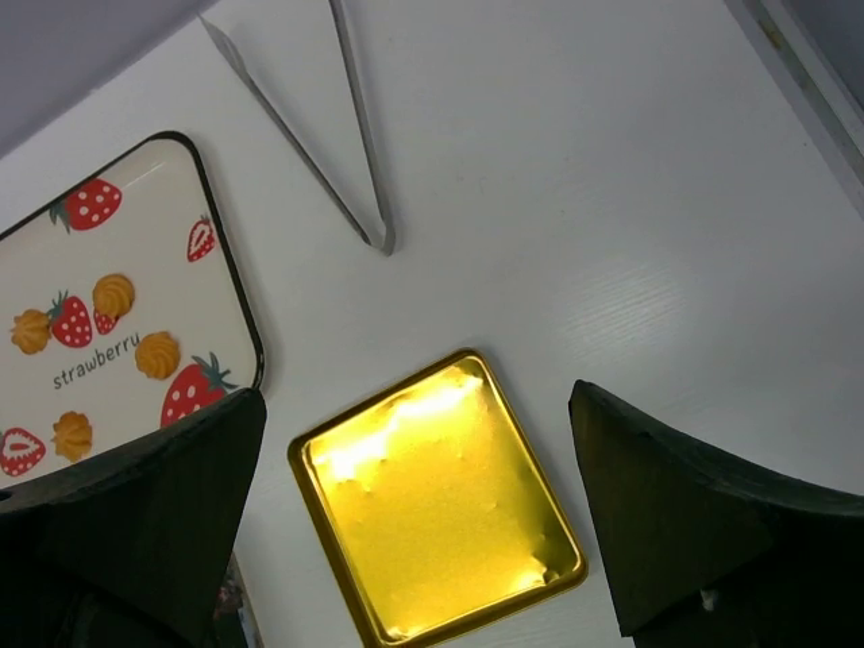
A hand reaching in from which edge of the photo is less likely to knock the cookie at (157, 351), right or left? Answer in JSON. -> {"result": "right"}
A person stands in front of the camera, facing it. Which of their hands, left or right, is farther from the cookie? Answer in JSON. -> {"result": "left"}
